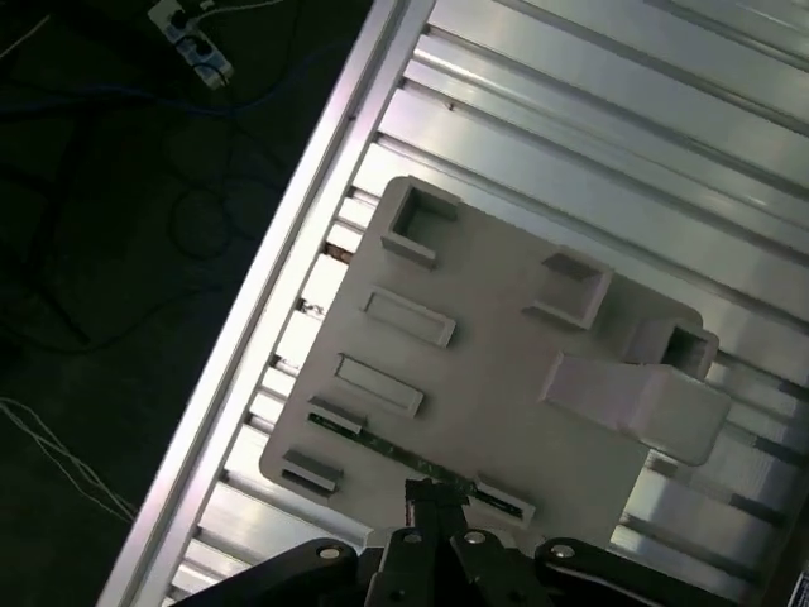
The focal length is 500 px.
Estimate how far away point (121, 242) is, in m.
1.154
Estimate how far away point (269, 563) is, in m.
0.102
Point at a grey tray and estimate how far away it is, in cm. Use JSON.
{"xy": [506, 381], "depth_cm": 31.0}
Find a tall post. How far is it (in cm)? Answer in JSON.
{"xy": [645, 398], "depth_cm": 17.5}
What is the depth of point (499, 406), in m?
0.309
